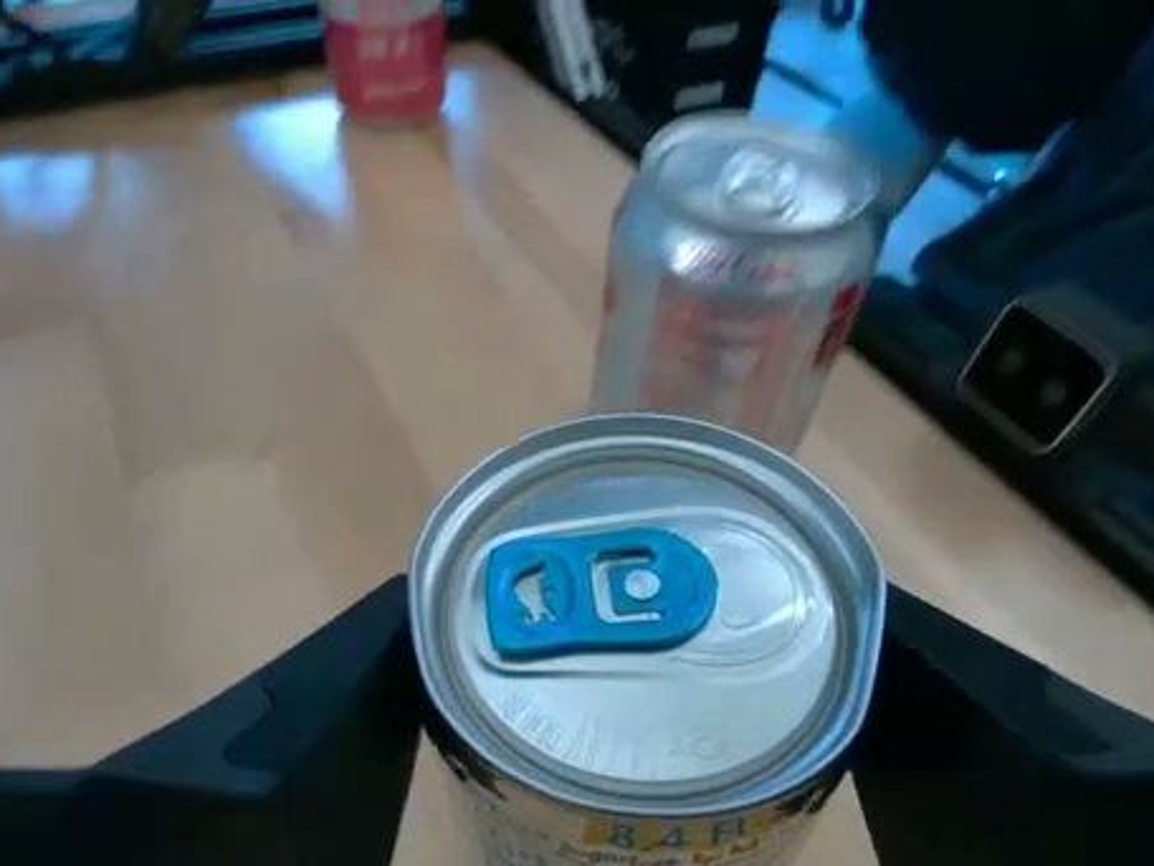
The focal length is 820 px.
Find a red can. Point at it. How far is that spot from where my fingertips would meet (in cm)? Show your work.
Where the fingertips would meet: at (602, 608), depth ≈ 11.0 cm
Red can: at (393, 79), depth ≈ 43.3 cm
Forward = object depth - fingertip depth = 43.3 - 11.0 = 32.3 cm
Right of the fingertips ≈ -8.1 cm
Down from the fingertips ≈ -22.4 cm
Distance = sqrt(forward^2 + right^2 + down^2) = sqrt(32.3^2 + (-8.1)^2 + (-22.4)^2) = 40.1 cm
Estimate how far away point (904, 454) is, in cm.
30.3
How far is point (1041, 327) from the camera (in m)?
0.27
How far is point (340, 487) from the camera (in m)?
0.28
